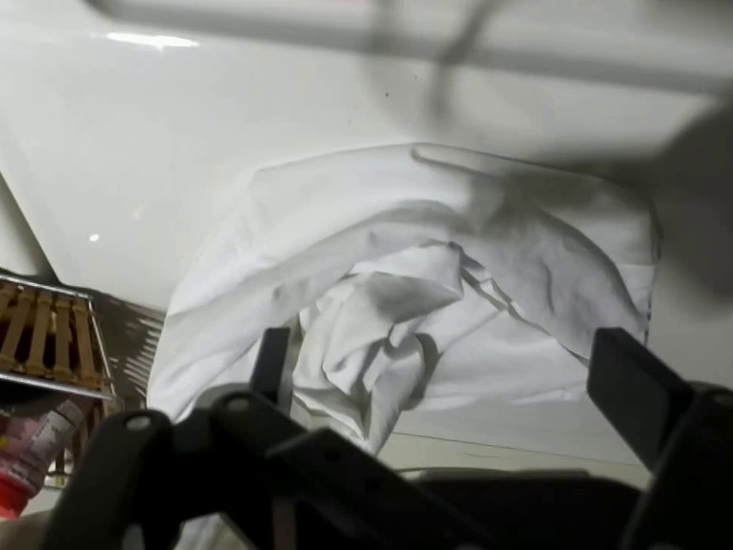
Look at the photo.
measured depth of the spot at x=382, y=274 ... 30.3 cm
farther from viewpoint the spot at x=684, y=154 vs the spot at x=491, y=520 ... the spot at x=684, y=154
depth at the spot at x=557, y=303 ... 32.7 cm
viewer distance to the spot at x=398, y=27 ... 27.4 cm
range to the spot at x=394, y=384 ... 35.1 cm
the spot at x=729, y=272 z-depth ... 37.8 cm
